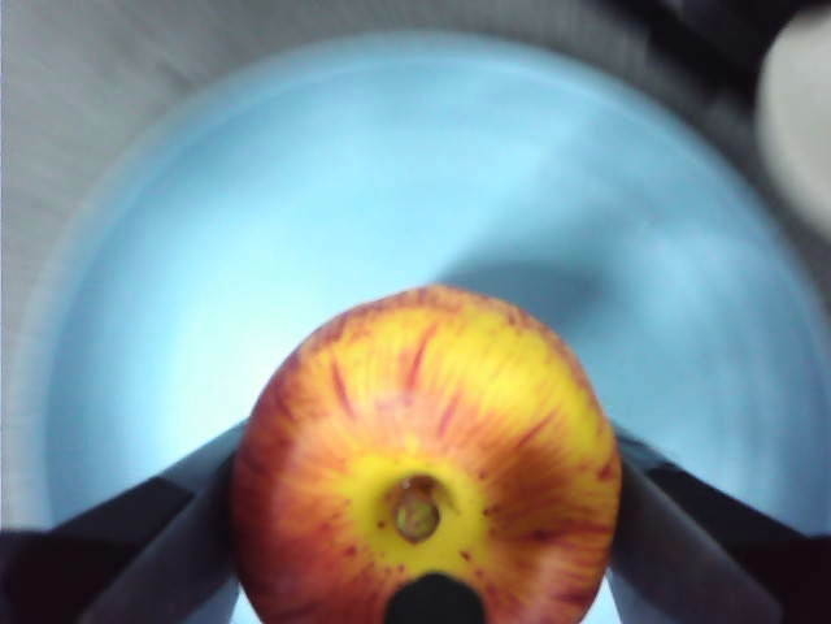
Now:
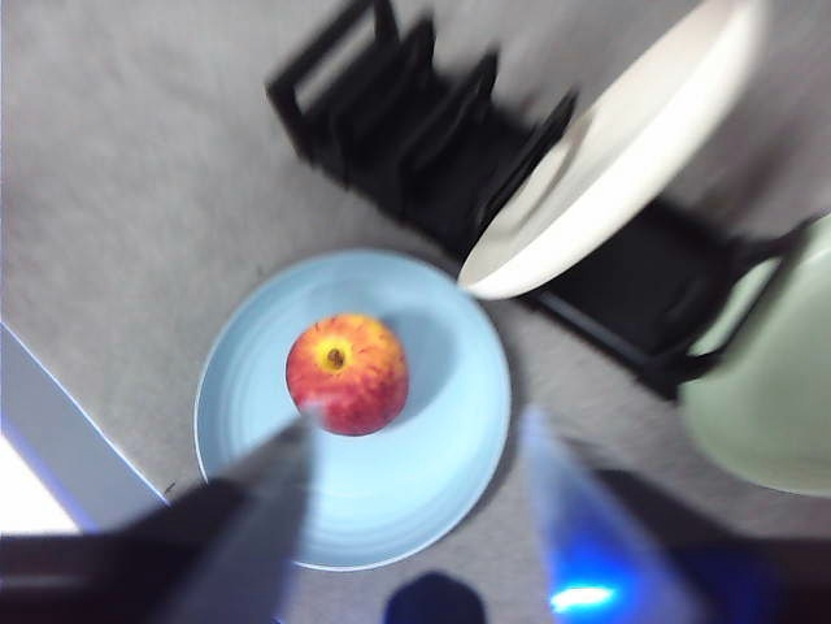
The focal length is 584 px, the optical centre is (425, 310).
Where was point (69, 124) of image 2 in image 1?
out of view
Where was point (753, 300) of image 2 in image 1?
out of view
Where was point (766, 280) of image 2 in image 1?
out of view
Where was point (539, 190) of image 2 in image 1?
out of view
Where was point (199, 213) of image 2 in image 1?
out of view
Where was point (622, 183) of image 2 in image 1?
out of view
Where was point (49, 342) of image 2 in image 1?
out of view
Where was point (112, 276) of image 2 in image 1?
out of view
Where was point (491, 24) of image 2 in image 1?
out of view
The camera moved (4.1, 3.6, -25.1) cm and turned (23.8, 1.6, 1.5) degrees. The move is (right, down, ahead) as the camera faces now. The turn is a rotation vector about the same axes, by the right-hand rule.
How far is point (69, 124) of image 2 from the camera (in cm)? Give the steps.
Same point in image 1: out of view, so can't triangulate
Depth ≈ 50.7 cm
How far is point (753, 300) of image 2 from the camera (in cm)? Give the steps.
Same point in image 1: out of view, so can't triangulate
Depth ≈ 36.1 cm
